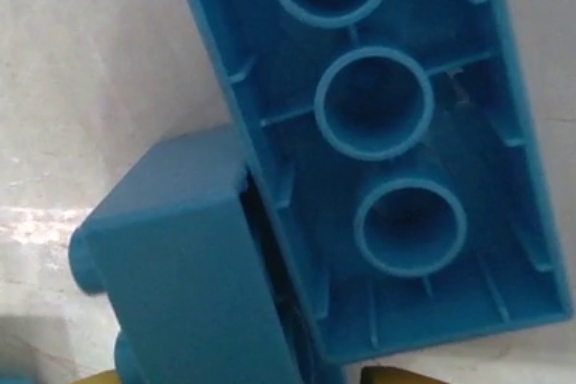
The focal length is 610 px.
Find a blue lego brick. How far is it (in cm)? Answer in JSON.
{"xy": [372, 71], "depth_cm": 7.9}
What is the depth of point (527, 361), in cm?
10.2
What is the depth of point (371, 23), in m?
0.08
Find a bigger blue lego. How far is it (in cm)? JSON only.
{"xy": [176, 247], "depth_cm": 6.7}
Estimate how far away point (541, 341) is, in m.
0.10
